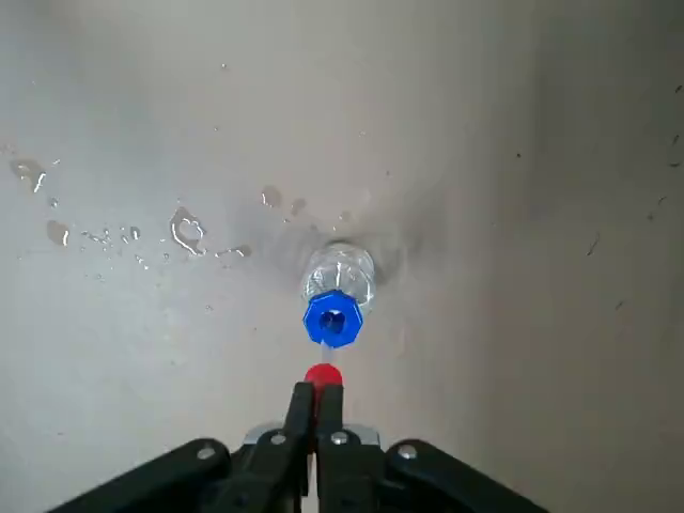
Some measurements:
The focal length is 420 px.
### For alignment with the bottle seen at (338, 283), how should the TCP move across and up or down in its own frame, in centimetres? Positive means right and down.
(0.5, -2.5)

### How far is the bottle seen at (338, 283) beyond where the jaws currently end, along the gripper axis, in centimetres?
11.8

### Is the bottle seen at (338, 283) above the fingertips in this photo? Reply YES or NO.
YES.

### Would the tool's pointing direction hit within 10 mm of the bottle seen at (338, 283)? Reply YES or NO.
NO.

